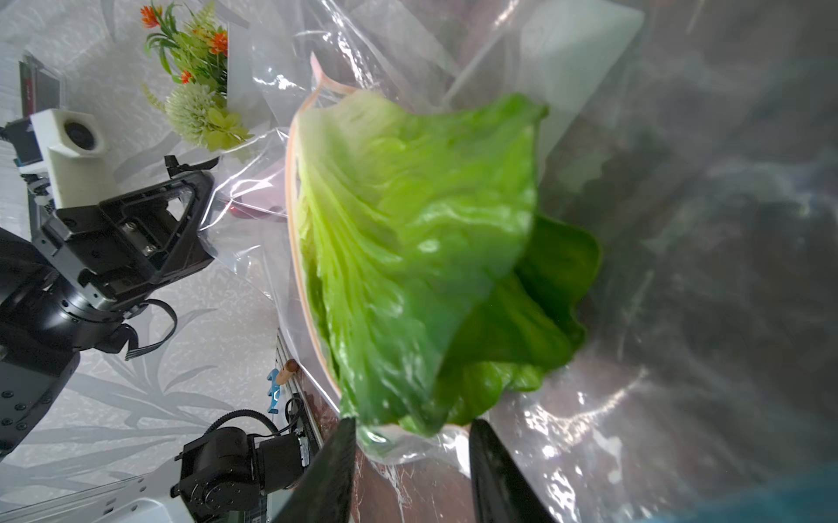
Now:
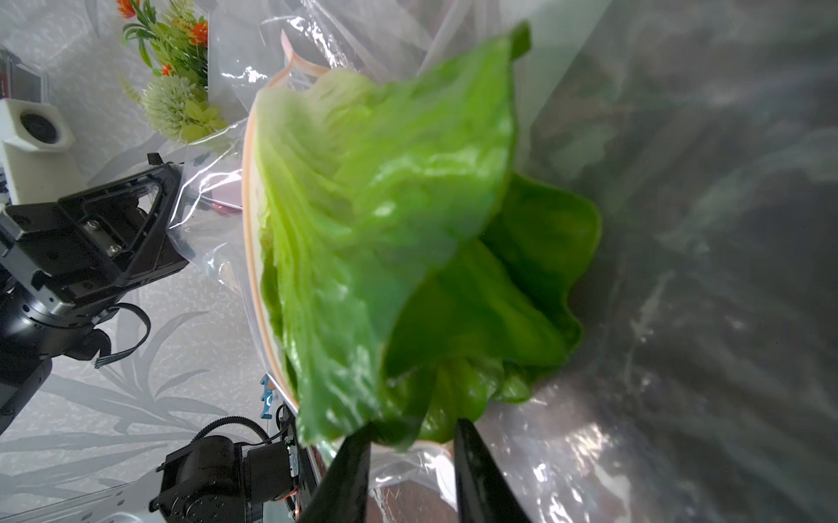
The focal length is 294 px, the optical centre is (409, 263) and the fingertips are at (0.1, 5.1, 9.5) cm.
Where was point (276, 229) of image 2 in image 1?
[321, 245]
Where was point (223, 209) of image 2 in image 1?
[247, 211]
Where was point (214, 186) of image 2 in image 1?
[244, 192]
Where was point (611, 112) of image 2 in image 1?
[607, 138]
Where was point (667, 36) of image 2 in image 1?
[653, 80]
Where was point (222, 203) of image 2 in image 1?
[249, 207]
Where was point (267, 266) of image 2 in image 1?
[310, 275]
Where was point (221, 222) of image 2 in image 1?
[250, 225]
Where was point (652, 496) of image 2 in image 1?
[641, 454]
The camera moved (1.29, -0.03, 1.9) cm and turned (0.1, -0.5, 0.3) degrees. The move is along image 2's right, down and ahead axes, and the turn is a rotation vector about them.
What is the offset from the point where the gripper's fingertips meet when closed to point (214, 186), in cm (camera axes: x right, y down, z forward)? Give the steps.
Match in image 1: (244, 192)
Lens distortion: small
With the camera's turn undone = (244, 192) rotated by (-0.1, 0.5, -0.3) degrees = (247, 194)
Shift in x = 247 - 214 = 33 px
Pixels from centre = 247 - 409 = -162 px
Depth = (focal length * move right - pixels from centre * move ahead) / shift = (294 * 1.29 - (-162) * 1.9) / 33 = (379.26 - (-307.8)) / 33 = 687.06 / 33 = 20.8 cm
Right of the camera ~ -13.8 cm
Down from the camera ~ -5.1 cm
Offset = (right, down, depth) - fingertips = (-13.8, -5.1, 20.8) - (0.1, 5.1, 9.5) = (-13.9, -10.2, 11.3) cm
Between the fingers? no
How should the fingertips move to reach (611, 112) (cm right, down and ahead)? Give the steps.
Match in image 1: (607, 138)
Lens distortion: small
With the camera's turn undone = (607, 138) rotated by (-0.1, 0.5, -0.3) degrees = (610, 137)
Shift in y = 137 - 112 = 25 px
Pixels from centre = 137 - 263 = -126 px
Depth = (focal length * move down - pixels from centre * move ahead) / shift = (294 * (-0.03) - (-126) * 1.9) / 25 = (-8.82 - (-239.4)) / 25 = 230.58 / 25 = 9.2 cm
Right of the camera ~ 6.3 cm
Down from the camera ~ -4.4 cm
Offset = (right, down, depth) - fingertips = (6.3, -4.4, 9.2) - (0.1, 5.1, 9.5) = (6.2, -9.5, -0.3) cm
Between the fingers? no
